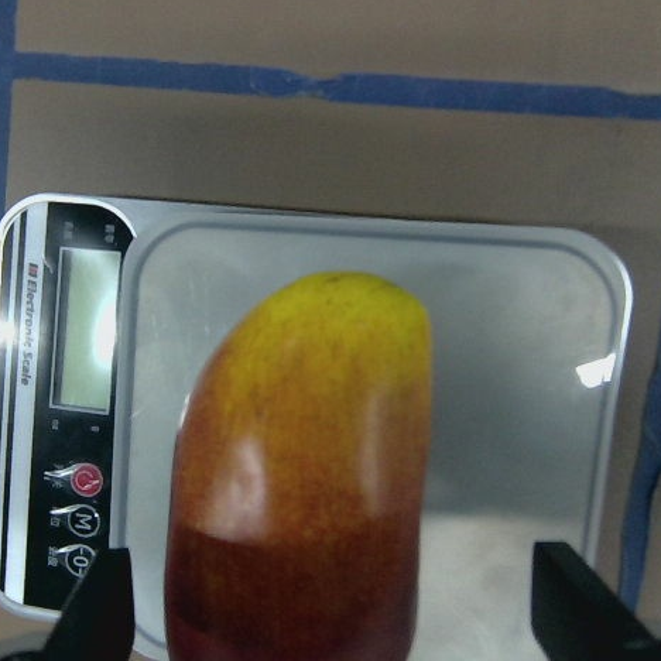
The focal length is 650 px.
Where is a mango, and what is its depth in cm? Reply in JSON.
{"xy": [302, 445], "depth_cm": 15.2}
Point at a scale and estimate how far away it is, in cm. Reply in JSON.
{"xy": [117, 294], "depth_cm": 21.9}
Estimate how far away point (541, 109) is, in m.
0.22
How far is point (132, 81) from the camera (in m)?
0.23
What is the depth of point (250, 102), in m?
0.23
